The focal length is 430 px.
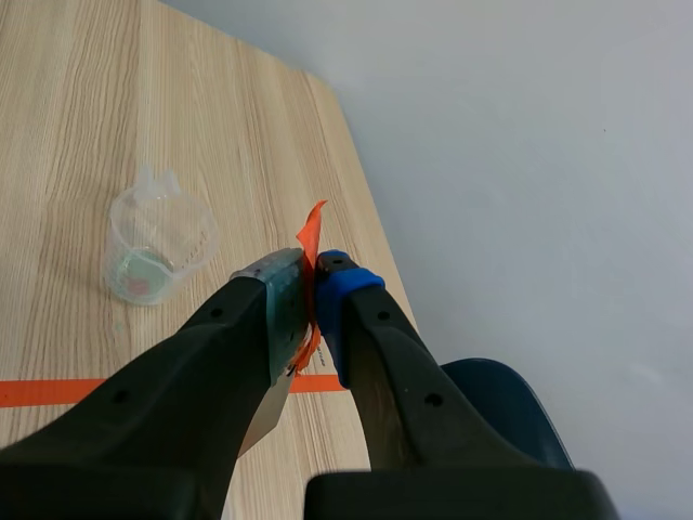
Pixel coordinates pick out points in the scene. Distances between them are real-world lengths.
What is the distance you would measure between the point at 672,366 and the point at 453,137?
0.861 meters

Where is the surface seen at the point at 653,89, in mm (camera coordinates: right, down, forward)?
(544, -304, 757)

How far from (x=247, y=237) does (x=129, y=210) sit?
167mm

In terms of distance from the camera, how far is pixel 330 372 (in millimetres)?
492

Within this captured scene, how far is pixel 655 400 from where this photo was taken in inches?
46.97

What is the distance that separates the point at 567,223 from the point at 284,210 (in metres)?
0.678

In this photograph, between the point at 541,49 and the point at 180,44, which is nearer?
the point at 180,44

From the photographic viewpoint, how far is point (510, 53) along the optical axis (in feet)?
2.581

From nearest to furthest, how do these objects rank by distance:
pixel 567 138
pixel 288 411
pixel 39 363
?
pixel 39 363 < pixel 288 411 < pixel 567 138

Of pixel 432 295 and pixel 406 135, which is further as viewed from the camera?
pixel 432 295

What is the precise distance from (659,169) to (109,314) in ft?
3.191

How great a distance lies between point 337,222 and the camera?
26.08 inches

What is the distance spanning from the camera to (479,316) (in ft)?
3.873

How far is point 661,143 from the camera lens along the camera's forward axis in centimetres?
80.5

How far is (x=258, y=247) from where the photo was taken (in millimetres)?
537

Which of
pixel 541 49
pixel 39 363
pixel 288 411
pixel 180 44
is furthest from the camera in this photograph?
pixel 541 49

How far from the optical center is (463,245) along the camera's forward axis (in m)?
1.057

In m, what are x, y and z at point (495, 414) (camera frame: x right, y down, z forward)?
(0.193, 0.213, 0.571)

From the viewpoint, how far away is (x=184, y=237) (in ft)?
1.378

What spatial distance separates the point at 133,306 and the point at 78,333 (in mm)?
52

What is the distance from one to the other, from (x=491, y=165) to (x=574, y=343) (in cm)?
58.1

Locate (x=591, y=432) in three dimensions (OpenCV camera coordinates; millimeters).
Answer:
(765, 563, 1343)

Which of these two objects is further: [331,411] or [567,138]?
[567,138]
